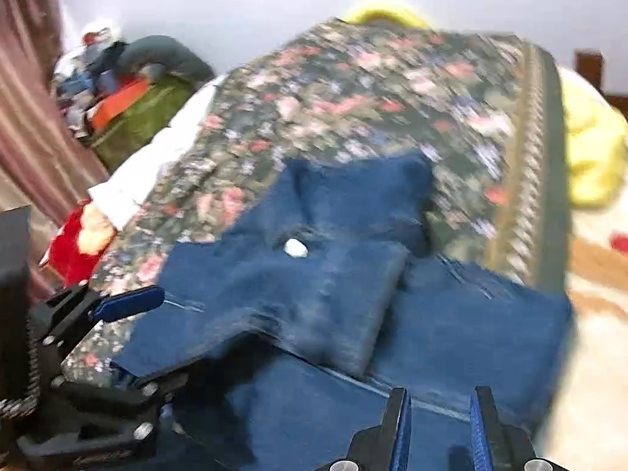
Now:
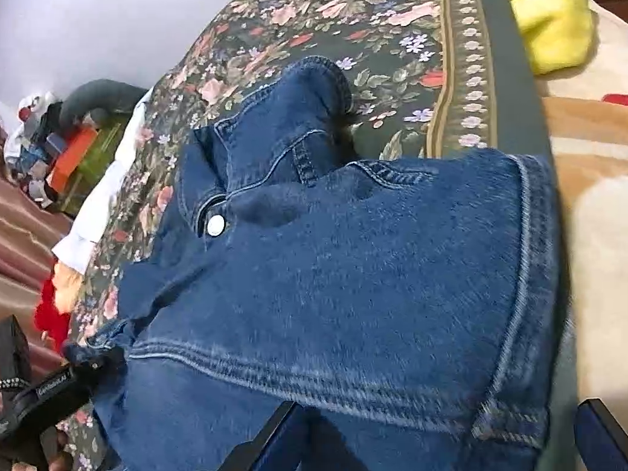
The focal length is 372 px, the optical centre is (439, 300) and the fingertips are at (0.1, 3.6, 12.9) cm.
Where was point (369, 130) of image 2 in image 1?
[447, 228]
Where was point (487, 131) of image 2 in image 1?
[530, 261]
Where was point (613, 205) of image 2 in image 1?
[594, 332]
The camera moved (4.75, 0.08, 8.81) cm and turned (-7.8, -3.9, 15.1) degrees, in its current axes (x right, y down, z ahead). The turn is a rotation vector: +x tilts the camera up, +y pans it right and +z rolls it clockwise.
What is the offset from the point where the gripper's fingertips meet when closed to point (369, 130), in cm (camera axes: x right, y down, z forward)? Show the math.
Match in image 1: (447, 228)
Lens distortion: noticeable, but triangulation still works here
With the camera's turn undone = (447, 228) rotated by (7.8, 3.9, -15.1) degrees = (446, 171)
Disparity in x = 446 − 369 = 77 px
Pixels from centre = 446 − 439 = 7 px
Depth = (focal length × move right − pixels from centre × move ahead) / disparity = (372 × 4.75 − 7 × 8.81) / 77 = (1767 − 61.67) / 77 = 1705.33 / 77 = 22.1 cm
Right of the camera ≈ -4.6 cm
Down from the camera ≈ -11.1 cm
Offset = (right, down, depth) − fingertips = (-4.6, -11.1, 22.1) − (0.1, 3.6, 12.9) = (-4.7, -14.7, 9.2) cm
Would closing now pinch that exact spot? no
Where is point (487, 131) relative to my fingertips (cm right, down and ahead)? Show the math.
Match in image 1: (530, 261)
Lens distortion: noticeable, but triangulation still works here
With the camera's turn undone = (530, 261) rotated by (7.8, 3.9, -15.1) degrees = (539, 181)
Disparity in x = 539 − 487 = 52 px
Pixels from centre = 539 − 439 = 100 px
Depth = (focal length × move right − pixels from centre × move ahead) / disparity = (372 × 4.75 − 100 × 8.81) / 52 = (1767 − 881) / 52 = 886 / 52 = 17.0 cm
Right of the camera ≈ 2.4 cm
Down from the camera ≈ -8.4 cm
Offset = (right, down, depth) − fingertips = (2.4, -8.4, 17.0) − (0.1, 3.6, 12.9) = (2.3, -12.0, 4.1) cm
Would closing now pinch that exact spot? no
